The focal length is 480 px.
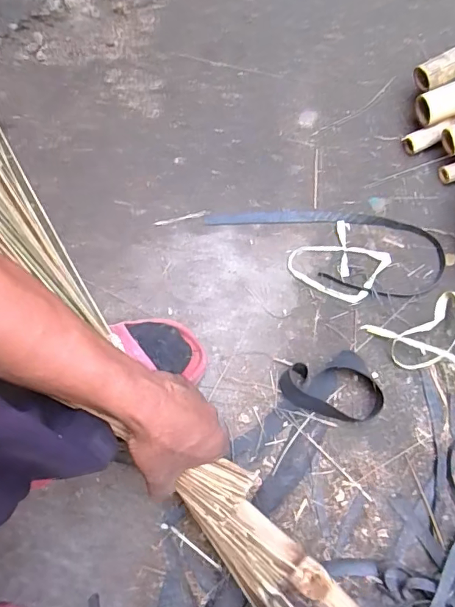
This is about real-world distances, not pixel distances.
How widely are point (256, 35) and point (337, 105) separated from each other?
0.162m

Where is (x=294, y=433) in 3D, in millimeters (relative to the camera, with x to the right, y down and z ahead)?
(79, 154, 570)

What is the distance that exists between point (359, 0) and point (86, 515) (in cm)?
78.9

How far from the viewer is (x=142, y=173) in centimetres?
65.3

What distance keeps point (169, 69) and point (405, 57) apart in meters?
0.342

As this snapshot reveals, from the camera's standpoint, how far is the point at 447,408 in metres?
0.584

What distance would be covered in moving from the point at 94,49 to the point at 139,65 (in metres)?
0.092

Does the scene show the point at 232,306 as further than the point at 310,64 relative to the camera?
No

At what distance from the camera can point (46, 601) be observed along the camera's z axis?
1.764 feet

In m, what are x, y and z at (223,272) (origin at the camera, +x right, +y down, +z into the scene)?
(-0.005, -0.041, 0.625)

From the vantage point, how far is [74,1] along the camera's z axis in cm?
72.1

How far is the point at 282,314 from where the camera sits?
2.005 feet

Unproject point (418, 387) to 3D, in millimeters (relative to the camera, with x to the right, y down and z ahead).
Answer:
(233, 102, 588)

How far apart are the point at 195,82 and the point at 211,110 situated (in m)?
0.049

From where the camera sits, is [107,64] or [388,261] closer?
[388,261]

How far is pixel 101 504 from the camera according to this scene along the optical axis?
56.0 cm

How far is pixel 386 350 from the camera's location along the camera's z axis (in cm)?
59.7

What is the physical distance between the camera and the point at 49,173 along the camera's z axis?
2.172 feet

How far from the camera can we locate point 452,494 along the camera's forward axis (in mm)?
563

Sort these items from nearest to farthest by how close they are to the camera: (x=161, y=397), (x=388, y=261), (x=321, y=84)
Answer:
(x=161, y=397) < (x=388, y=261) < (x=321, y=84)

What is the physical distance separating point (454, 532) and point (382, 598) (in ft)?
0.363

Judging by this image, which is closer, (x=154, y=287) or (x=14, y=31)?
(x=154, y=287)

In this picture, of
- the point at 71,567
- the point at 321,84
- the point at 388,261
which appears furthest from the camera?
the point at 321,84
